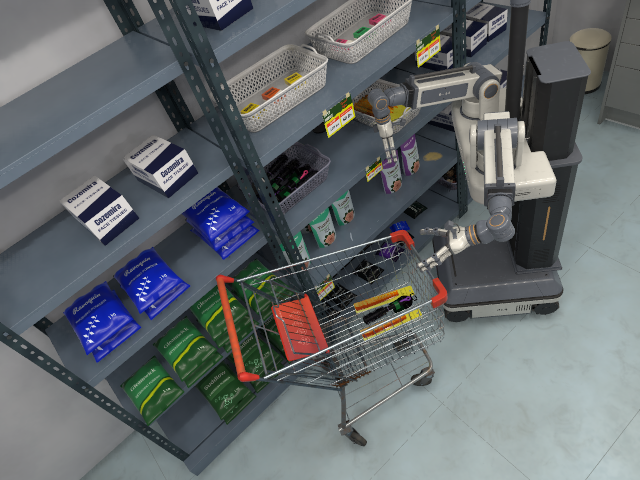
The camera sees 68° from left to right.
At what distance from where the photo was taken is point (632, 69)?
9.055 ft

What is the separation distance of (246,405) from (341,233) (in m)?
0.975

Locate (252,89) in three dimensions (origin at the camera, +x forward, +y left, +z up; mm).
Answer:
(1952, 279, 623)

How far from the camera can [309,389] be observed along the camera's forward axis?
7.921 feet

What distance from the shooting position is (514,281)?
224.2 cm

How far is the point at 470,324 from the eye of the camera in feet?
7.989

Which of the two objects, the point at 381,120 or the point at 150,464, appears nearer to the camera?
the point at 381,120

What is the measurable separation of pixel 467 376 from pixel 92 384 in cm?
163.4

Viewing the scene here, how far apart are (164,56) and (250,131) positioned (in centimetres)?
42.8

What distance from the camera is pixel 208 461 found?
226.9 centimetres

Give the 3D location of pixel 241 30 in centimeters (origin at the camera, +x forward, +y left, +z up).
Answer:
(138.1, 23.0, 61.4)

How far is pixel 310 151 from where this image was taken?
209.0cm

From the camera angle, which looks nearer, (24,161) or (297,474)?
(24,161)

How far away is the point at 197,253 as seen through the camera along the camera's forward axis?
195.0 cm

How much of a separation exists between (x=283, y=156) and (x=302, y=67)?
387 millimetres

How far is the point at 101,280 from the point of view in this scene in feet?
6.424

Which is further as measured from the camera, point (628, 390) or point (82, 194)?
point (628, 390)

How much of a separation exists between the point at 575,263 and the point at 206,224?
194.6 cm

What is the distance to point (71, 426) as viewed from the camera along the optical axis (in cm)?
220.3

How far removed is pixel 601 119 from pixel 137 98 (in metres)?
2.994

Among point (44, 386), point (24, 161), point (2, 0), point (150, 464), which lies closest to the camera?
point (24, 161)

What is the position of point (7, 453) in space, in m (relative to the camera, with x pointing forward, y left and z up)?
(2.035, 1.349, -0.922)

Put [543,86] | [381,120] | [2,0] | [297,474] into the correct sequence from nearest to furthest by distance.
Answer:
[2,0], [543,86], [381,120], [297,474]
